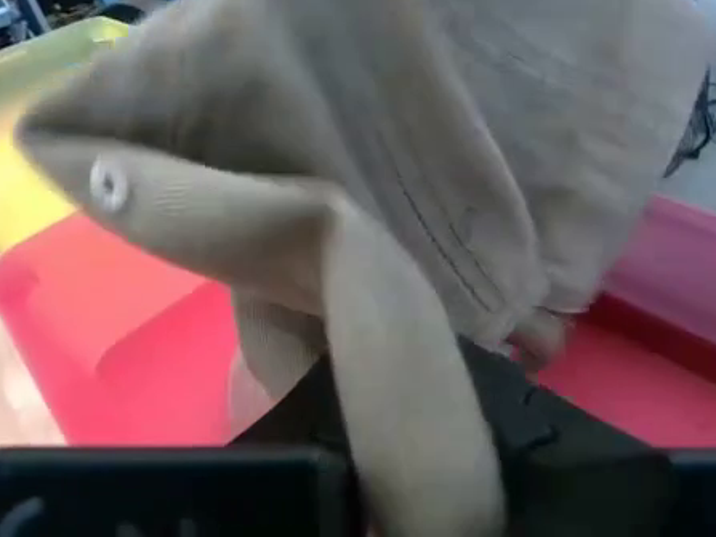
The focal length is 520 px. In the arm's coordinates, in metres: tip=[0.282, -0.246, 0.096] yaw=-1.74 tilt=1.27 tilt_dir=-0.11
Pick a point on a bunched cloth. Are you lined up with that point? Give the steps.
Bunched cloth: at (393, 359)
Spot straight below the gripper: below the image
Offset right in the image ≈ 0.000 m
Offset up in the image ≈ -0.030 m, ignoring height (the point only appears above the landing spot because of the viewpoint)
Image right, in the arm's axes = (cos(yaw), sin(yaw)) = (cos(-1.74), sin(-1.74)) = (-0.168, -0.986)
Image up, in the arm's axes = (-sin(yaw), cos(yaw)) = (0.986, -0.168)
Move = offset right · image right + offset up · image up = 0.000 · (-0.168, -0.986) + (-0.030) · (0.986, -0.168) = (-0.030, 0.005) m
New position = tip + move = (0.282, -0.246) + (-0.030, 0.005) = (0.252, -0.241) m
Length of the move = √((-0.030)² + 0.005²) = 0.030 m
Lined up (within 0.02 m)? 0.030 ≥ 0.02, so no
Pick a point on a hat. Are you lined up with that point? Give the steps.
Hat: at (442, 169)
Spot straight below the gripper: below the image
Offset right in the image ≈ 0.014 m
Offset up in the image ≈ 0.036 m
Image right, in the arm's axes = (cos(yaw), sin(yaw)) = (cos(-1.74), sin(-1.74)) = (-0.168, -0.986)
Image up, in the arm's axes = (-sin(yaw), cos(yaw)) = (0.986, -0.168)
Move = offset right · image right + offset up · image up = 0.014 · (-0.168, -0.986) + 0.036 · (0.986, -0.168) = (0.033, -0.020) m
New position = tip + move = (0.282, -0.246) + (0.033, -0.020) = (0.315, -0.266) m
Length of the move = √(0.033² + (-0.020)²) = 0.039 m
Lined up (within 0.02 m)? 0.039 ≥ 0.02, so no
